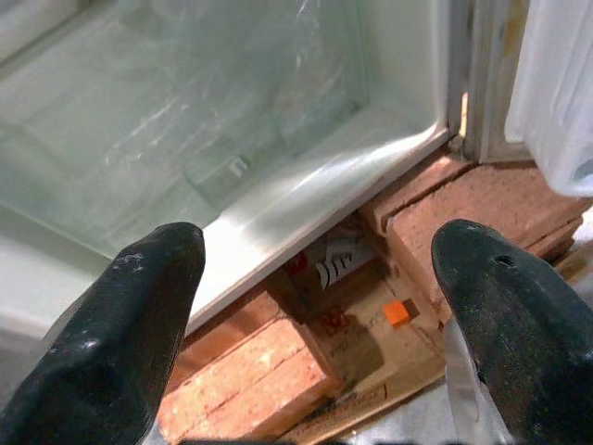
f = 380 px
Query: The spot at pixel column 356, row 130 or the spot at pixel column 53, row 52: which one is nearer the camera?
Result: The spot at pixel column 53, row 52 is closer.
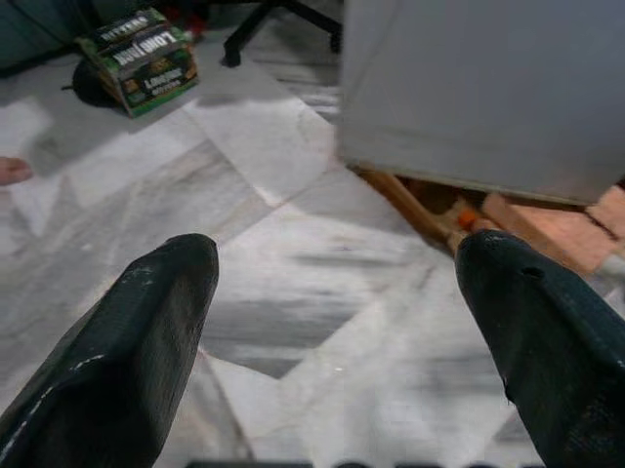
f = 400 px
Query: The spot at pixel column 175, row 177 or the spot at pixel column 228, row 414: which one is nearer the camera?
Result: The spot at pixel column 228, row 414 is closer.
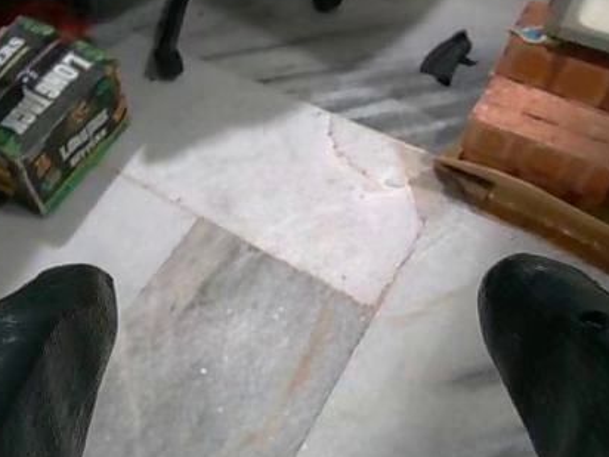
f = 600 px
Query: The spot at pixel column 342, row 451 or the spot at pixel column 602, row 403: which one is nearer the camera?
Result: The spot at pixel column 602, row 403 is closer.
